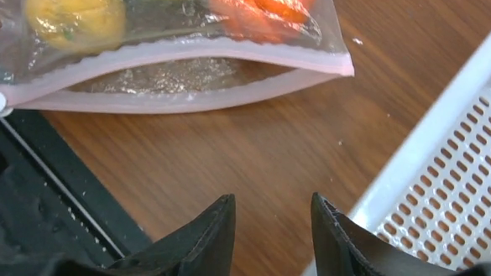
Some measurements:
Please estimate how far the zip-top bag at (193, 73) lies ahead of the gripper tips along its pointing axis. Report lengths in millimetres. approximately 124 millimetres
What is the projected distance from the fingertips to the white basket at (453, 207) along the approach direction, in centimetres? approximately 5.6 centimetres
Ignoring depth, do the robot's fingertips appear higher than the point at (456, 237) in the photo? yes
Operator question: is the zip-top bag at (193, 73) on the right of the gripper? no
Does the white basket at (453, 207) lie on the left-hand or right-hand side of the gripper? right
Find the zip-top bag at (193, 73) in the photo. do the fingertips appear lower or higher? lower
